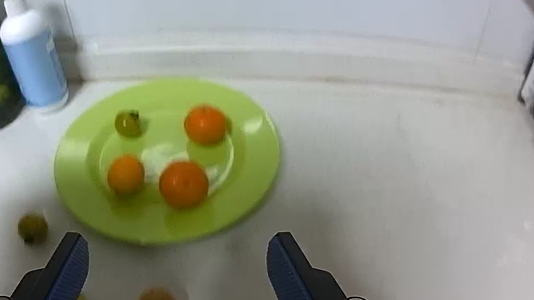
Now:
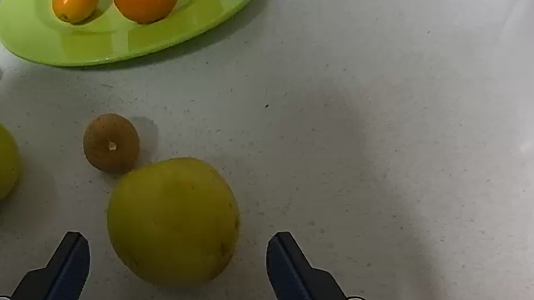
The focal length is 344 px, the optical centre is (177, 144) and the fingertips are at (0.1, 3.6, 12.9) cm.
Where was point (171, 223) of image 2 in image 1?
out of view
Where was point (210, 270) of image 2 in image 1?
out of view
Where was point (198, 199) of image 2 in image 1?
out of view
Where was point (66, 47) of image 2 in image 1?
[119, 219]
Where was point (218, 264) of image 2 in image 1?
out of view
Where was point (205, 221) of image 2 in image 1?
out of view
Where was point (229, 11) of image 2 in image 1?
[247, 207]
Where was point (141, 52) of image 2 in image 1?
[180, 238]
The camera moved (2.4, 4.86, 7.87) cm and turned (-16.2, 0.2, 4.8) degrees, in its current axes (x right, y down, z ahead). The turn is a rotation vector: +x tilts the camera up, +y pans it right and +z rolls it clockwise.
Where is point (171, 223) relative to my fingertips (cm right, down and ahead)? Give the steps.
Match in image 1: out of view, so can't triangulate
Depth ≈ 10.9 cm
Right of the camera = (x - centre x) × depth / focal length = (171 - 177) × 10.9 / 344 = -0.2 cm
Down from the camera = (y - centre y) × depth / focal length = (223 - 144) × 10.9 / 344 = 2.5 cm
Offset = (right, down, depth) - fingertips = (-0.2, 2.5, 10.9) - (0.1, 3.6, 12.9) = (-0.3, -1.1, -2.0) cm
If I closed now, would that point be between the fingertips? maybe
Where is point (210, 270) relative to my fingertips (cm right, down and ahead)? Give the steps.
Match in image 1: out of view, so can't triangulate
Depth ≈ 11.3 cm
Right of the camera ≈ 1.2 cm
Down from the camera ≈ 4.4 cm
Offset = (right, down, depth) - fingertips = (1.2, 4.4, 11.3) - (0.1, 3.6, 12.9) = (1.1, 0.8, -1.6) cm
If I closed now, would that point be between the fingertips? yes
